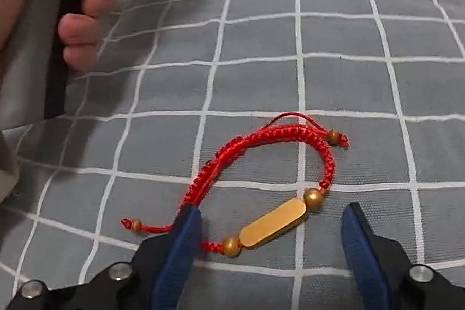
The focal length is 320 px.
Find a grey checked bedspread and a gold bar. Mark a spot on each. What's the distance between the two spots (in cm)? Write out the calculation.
Grey checked bedspread: pixel (407, 3), depth ≈ 19.2 cm
Gold bar: pixel (284, 217), depth ≈ 12.1 cm
Gap across the image ≈ 15.1 cm
Depth gap = 19.2 - 12.1 = 7.1 cm
Total distance = sqrt(gap across the image^2 + depth gap^2) = sqrt(15.1^2 + 7.1^2) = 16.7 cm
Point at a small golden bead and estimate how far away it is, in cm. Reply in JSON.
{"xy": [313, 196], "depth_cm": 12.4}
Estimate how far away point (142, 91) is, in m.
0.179
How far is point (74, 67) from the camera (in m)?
0.143
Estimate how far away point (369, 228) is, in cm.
9.9
